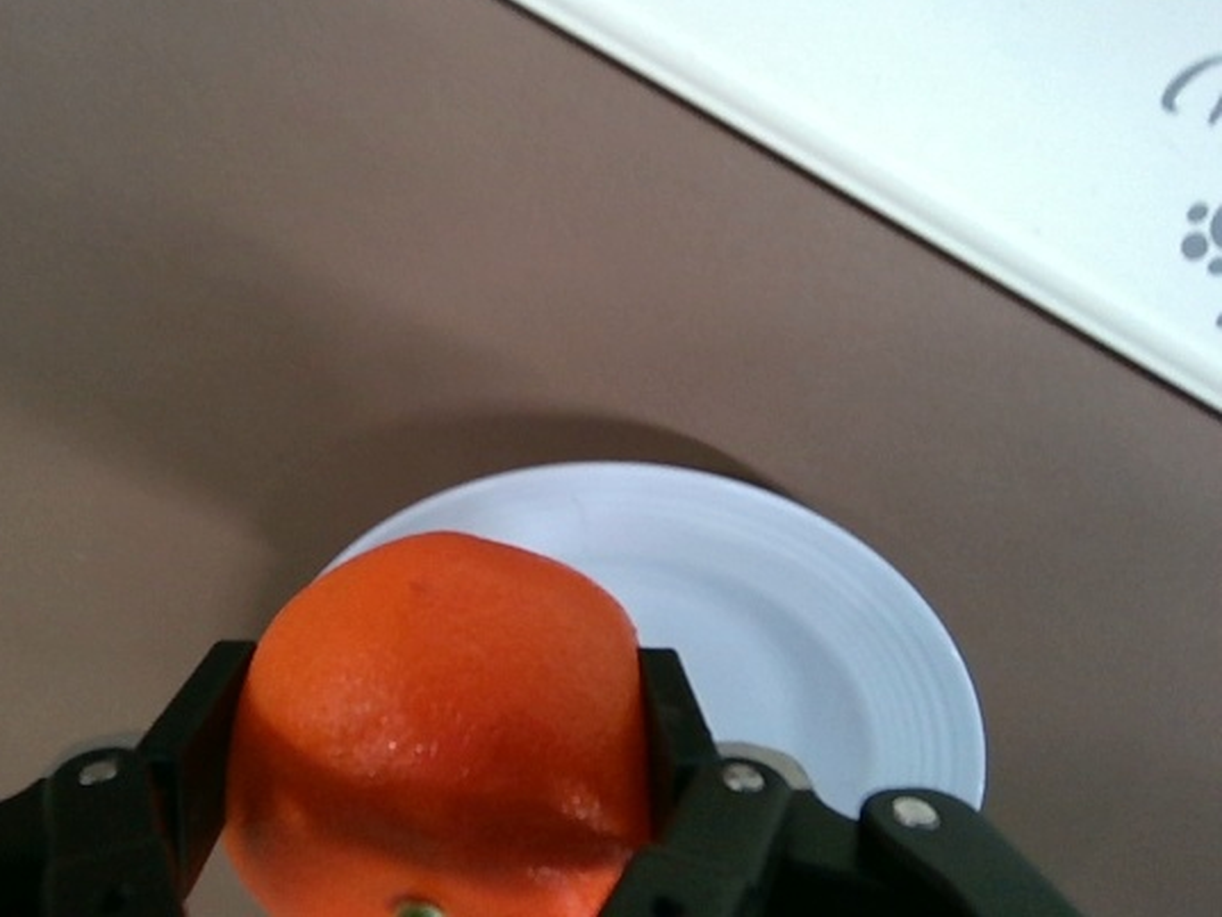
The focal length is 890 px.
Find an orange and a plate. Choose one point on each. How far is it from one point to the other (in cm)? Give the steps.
Orange: at (440, 745), depth ≈ 11.9 cm
Plate: at (820, 661), depth ≈ 25.8 cm
Offset across the image ≈ 10.7 cm
Depth offset = 25.8 − 11.9 = 13.9 cm
Distance = √(offset across the image² + depth offset²) = √(10.7² + 13.9²) = 17.5 cm
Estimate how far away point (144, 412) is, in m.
0.272
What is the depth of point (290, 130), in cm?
23.9
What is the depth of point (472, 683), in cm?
12.4
